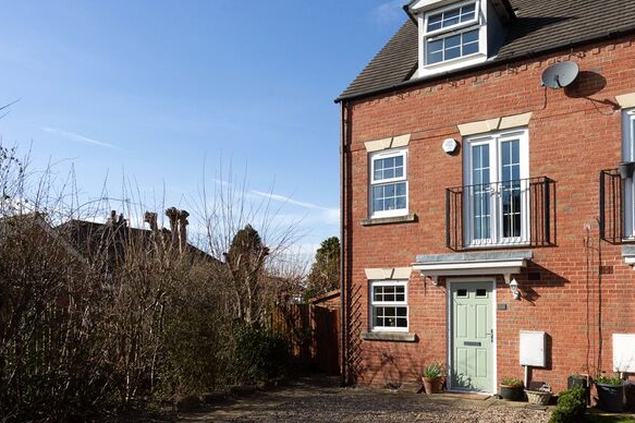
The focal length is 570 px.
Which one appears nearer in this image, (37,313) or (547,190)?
(37,313)

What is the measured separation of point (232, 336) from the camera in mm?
12180

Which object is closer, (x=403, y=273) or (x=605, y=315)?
(x=605, y=315)

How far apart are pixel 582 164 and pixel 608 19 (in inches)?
108

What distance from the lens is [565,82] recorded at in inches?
394

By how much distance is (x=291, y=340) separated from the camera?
14840 millimetres

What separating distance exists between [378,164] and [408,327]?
144 inches

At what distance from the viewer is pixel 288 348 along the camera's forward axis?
13.1 m

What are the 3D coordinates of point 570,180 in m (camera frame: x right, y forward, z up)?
(4.52, 9.90, 0.55)

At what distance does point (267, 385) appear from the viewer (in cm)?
1223

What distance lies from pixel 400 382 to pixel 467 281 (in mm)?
2570

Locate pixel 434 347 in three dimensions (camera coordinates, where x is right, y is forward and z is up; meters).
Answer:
(2.38, 11.24, -2.76)

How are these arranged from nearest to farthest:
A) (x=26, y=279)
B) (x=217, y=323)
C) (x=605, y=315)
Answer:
(x=26, y=279)
(x=605, y=315)
(x=217, y=323)

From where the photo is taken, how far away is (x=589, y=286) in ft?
30.9

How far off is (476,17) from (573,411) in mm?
7846

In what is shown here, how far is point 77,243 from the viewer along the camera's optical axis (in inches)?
350

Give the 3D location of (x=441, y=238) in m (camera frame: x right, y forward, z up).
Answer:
(2.54, 11.38, -0.55)

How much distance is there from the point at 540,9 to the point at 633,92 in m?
3.31

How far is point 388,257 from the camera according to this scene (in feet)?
39.9

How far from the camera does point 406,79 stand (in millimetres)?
12448

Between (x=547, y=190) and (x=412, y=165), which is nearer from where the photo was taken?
(x=547, y=190)

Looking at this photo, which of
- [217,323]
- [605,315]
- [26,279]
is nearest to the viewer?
[26,279]

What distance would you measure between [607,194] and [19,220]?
352 inches
